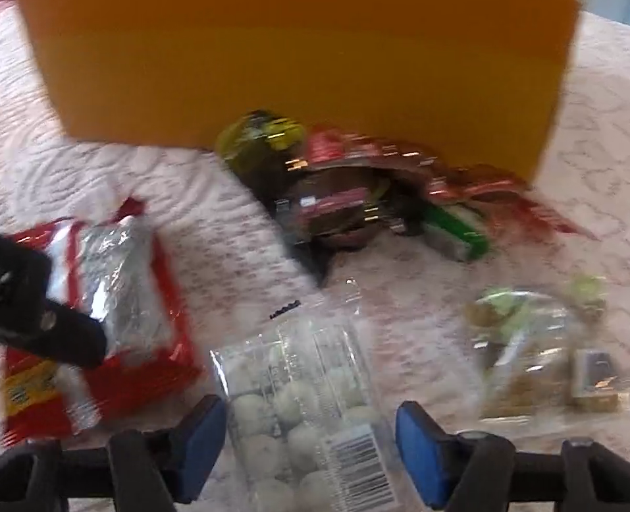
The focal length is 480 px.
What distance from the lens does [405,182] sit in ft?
0.642

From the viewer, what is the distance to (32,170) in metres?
0.279

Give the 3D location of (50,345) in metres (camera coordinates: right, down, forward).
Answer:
(-0.071, 0.023, 0.118)

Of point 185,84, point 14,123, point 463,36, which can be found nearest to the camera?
point 463,36

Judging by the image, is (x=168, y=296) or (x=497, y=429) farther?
(x=168, y=296)

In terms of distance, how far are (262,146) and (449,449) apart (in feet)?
0.532

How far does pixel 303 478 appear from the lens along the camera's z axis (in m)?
0.126

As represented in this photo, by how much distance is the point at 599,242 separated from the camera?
22.4 cm

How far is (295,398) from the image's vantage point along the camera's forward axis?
0.457 ft

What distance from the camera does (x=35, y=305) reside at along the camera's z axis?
0.093 metres

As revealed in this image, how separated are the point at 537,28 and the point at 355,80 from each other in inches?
3.38

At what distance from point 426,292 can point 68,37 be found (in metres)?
0.231

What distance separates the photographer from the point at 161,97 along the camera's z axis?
9.91 inches

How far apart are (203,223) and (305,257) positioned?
61 mm

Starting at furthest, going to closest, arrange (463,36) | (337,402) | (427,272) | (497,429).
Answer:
(427,272)
(463,36)
(497,429)
(337,402)

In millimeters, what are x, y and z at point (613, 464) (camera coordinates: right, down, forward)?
(55, 37, 73)

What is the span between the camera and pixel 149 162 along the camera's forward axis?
0.897 feet

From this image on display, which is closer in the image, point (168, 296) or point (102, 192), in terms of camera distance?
point (168, 296)

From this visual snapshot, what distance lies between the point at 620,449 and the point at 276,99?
22.1 cm

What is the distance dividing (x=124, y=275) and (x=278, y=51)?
0.399ft

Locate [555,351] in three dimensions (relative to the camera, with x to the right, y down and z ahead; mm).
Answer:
(78, 30, 145)

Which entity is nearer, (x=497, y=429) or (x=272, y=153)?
(x=497, y=429)

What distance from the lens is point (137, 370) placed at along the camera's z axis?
0.540 feet
